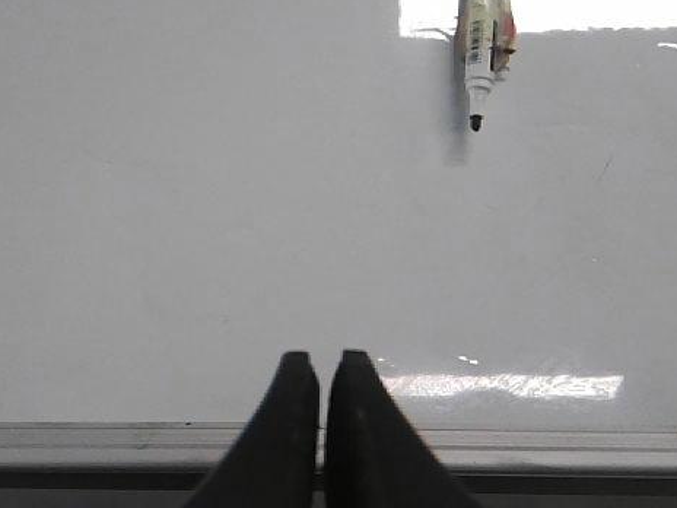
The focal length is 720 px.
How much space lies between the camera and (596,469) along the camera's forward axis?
32.9 centimetres

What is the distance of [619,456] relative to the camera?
1.088 feet

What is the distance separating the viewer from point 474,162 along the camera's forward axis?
0.363 meters

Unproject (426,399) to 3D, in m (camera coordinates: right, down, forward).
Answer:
(0.040, 0.066, 0.336)

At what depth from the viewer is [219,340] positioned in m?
0.340

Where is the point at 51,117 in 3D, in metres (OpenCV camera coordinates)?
(-0.147, -0.070, 0.365)

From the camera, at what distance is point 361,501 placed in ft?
0.256

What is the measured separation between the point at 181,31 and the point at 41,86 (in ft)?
0.256

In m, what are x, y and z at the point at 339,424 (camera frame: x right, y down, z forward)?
(0.000, 0.022, 0.097)

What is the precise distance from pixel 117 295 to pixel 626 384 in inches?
9.46

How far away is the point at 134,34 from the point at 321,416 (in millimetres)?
233

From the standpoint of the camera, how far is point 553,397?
13.31 inches

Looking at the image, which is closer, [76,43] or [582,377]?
[582,377]

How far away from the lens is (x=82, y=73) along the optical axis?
1.218 feet

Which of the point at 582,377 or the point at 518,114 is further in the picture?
the point at 518,114

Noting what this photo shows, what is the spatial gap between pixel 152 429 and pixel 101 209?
0.109 meters

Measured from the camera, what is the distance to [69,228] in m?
0.351

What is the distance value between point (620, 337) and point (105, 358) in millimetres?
240

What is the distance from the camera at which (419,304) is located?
34.5 cm

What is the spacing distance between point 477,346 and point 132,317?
6.41 inches
